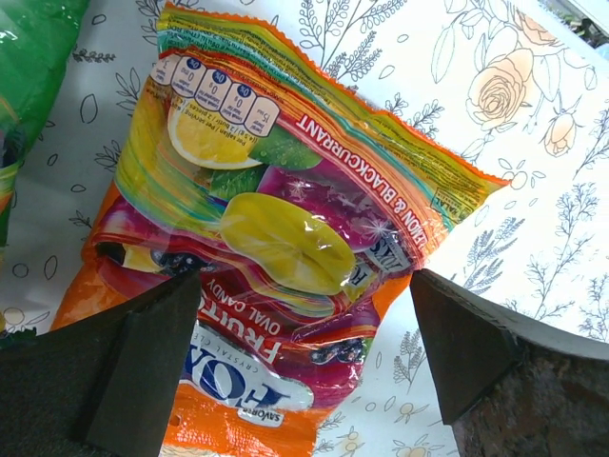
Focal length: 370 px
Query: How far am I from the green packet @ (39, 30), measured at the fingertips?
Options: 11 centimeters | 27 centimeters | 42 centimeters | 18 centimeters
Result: 11 centimeters
